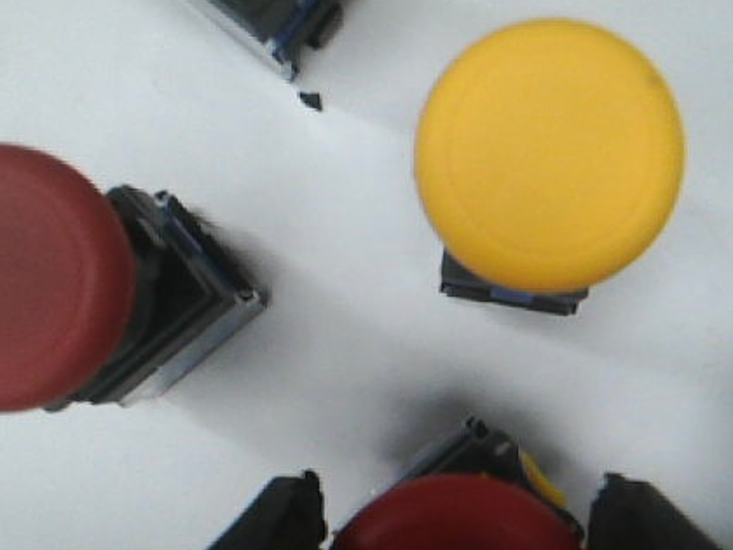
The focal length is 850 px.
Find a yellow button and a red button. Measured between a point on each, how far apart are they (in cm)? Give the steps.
Yellow button: at (548, 149), depth ≈ 12.0 cm
Red button: at (16, 266), depth ≈ 12.2 cm
Offset in the image plane ≈ 7.7 cm
Depth offset = 12.2 - 12.0 = 0.2 cm
Distance = sqrt(offset in the image plane^2 + depth offset^2) = sqrt(7.7^2 + 0.2^2) = 7.7 cm
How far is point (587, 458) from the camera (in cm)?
19.5
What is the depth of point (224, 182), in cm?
19.7
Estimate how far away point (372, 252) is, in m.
0.196
